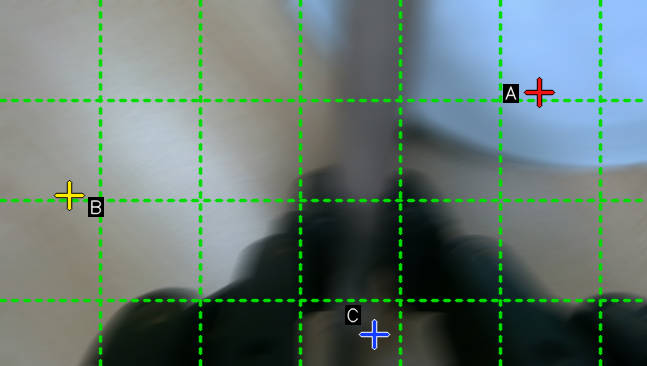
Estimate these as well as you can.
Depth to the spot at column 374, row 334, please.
11.5 centimeters
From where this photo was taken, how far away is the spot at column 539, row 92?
10.1 centimeters
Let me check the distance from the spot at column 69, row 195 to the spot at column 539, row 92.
15.3 centimeters
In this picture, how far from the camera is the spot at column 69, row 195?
10.7 centimeters
